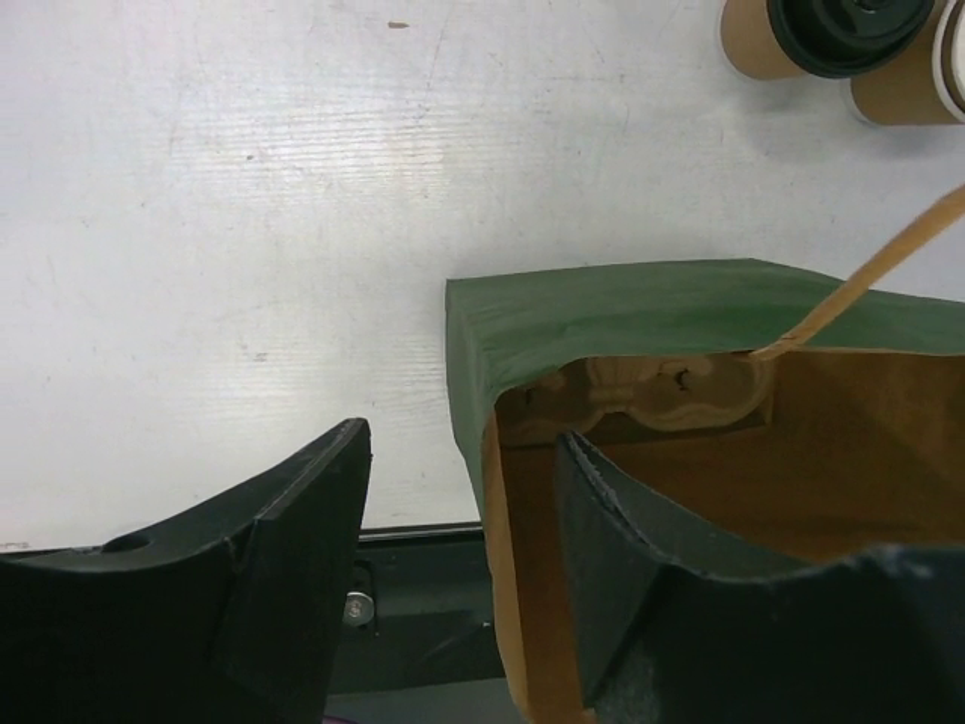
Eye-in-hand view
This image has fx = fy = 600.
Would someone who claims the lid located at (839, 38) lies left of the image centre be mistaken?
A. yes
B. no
A
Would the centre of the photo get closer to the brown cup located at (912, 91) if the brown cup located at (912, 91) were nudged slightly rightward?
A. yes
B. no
B
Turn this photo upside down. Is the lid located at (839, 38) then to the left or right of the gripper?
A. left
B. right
A
